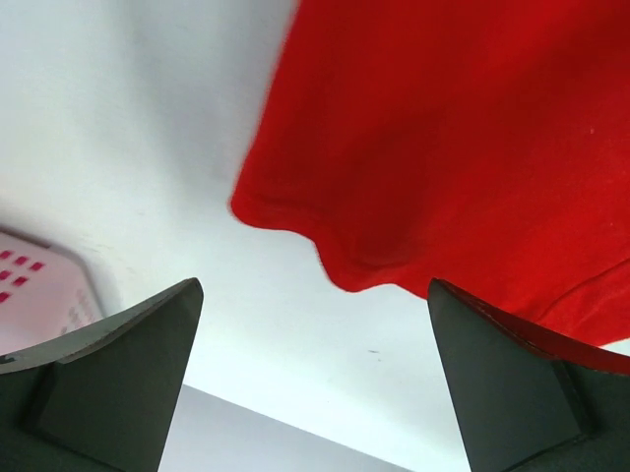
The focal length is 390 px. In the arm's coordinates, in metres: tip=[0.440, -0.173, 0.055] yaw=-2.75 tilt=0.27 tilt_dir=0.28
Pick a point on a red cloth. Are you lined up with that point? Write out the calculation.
Red cloth: pixel (445, 140)
Going straight down, the gripper lands at: (333, 227)
Offset right in the picture ≈ 0.037 m
Offset up in the picture ≈ 0.052 m
Picture right, in the arm's axes = (cos(yaw), sin(yaw)) = (cos(-2.75), sin(-2.75)) = (-0.924, -0.382)
Picture up, in the arm's axes = (-sin(yaw), cos(yaw)) = (0.382, -0.924)
Move = offset right · picture right + offset up · picture up = 0.037 · (-0.924, -0.382) + 0.052 · (0.382, -0.924) = (-0.014, -0.062) m
New position = tip + move = (0.440, -0.173) + (-0.014, -0.062) = (0.426, -0.235) m
Length of the move = √((-0.014)² + (-0.062)²) = 0.064 m
Lined up (within 0.02 m)? 0.064 ≥ 0.02, so no
